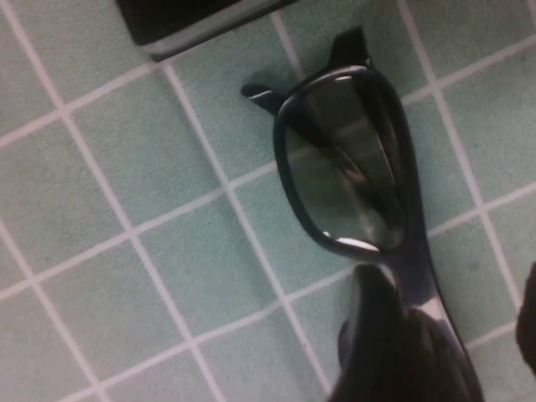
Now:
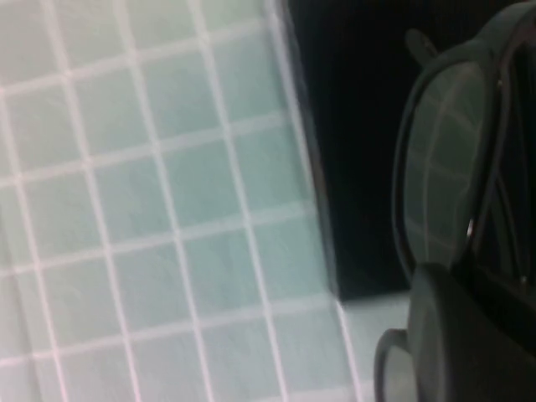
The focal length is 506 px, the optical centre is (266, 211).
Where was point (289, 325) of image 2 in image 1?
[99, 122]
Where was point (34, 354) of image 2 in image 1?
out of view
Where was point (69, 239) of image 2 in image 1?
out of view
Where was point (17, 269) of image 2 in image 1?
out of view
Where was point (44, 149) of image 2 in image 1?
out of view
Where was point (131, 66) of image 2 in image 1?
out of view
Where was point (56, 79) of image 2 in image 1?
out of view
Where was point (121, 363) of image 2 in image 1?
out of view
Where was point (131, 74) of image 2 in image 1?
out of view
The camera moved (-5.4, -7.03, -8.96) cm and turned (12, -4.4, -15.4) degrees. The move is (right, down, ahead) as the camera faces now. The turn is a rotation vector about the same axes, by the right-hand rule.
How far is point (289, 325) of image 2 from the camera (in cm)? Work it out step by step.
Same point in image 1: (99, 122)
Lens distortion: small
Without the rotation = (99, 122) rotated by (-12, 4.4, 15.4) degrees = (158, 194)
Parallax in x = 158 - 289 = -131 px
Pixels from centre = 158 - 266 = -108 px
Depth = (focal length · move right - pixels from centre · move ahead) / parallax = (506 · (-5.4) - (-108) · (-8.96)) / (-131) = (-2732.4 - 967.68) / (-131) = -3700.08 / (-131) = 28.2 cm
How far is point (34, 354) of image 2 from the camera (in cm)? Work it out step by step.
Same point in image 1: out of view, so can't triangulate
Depth ≈ 29.6 cm
